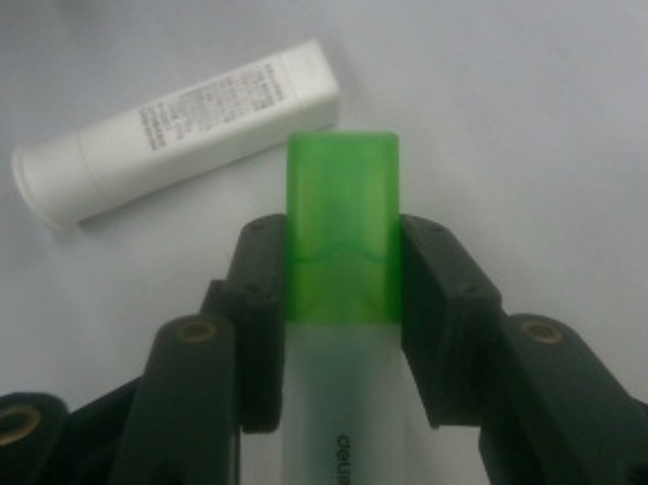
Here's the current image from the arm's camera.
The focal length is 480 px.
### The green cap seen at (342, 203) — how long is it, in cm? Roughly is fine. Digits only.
3

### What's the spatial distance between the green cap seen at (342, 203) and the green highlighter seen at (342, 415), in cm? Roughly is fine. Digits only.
4

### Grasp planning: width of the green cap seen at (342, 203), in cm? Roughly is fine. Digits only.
2

